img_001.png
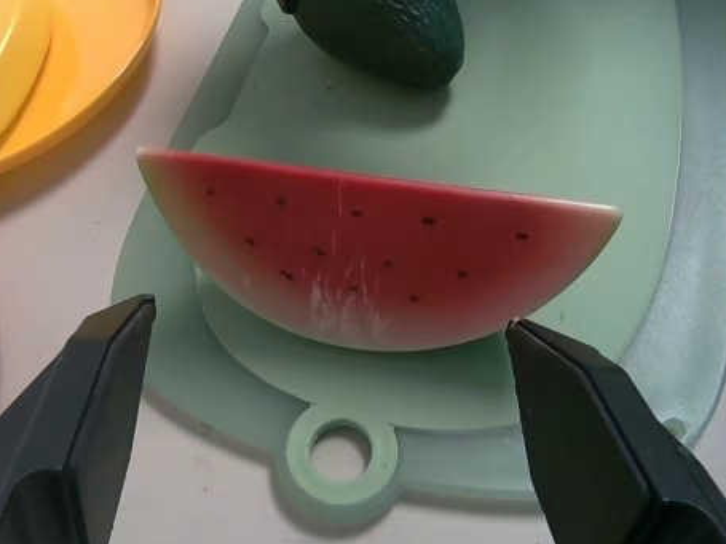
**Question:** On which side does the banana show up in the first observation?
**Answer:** Left.

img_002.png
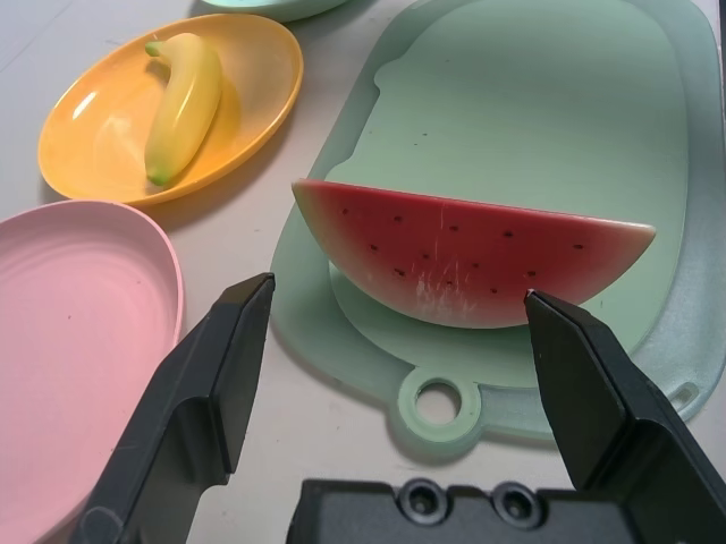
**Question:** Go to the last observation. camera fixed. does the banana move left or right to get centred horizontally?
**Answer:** Right.

